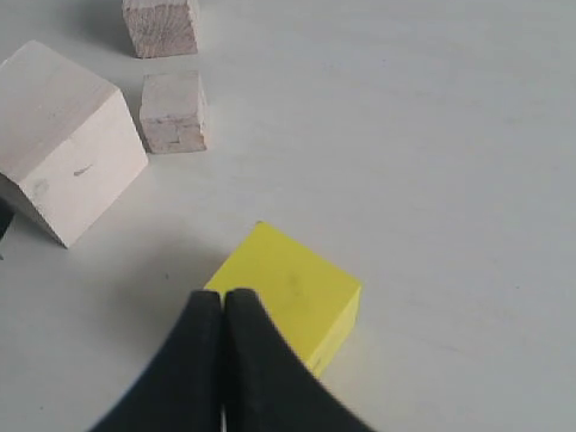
On a slide of this picture viewed from its printed side, which way from the yellow cube at (x=310, y=300) is the small wooden cube at (x=160, y=7), left or right? Format: JSON
Answer: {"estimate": "left"}
If the robot grabbed the yellow cube at (x=310, y=300) when it meant to grab the small wooden cube at (x=160, y=7), did it err to the right or left? Format: JSON
Answer: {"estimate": "right"}
If the gripper ignored the item closer to the image's top edge, which of the small wooden cube at (x=160, y=7) or the yellow cube at (x=310, y=300) would it pick? Format: JSON
Answer: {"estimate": "the yellow cube"}
With two side-by-side cameras at this spot, which would have the bigger pixel offset between views: the yellow cube at (x=310, y=300) or the small wooden cube at (x=160, y=7)? Format: JSON
Answer: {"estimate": "the yellow cube"}
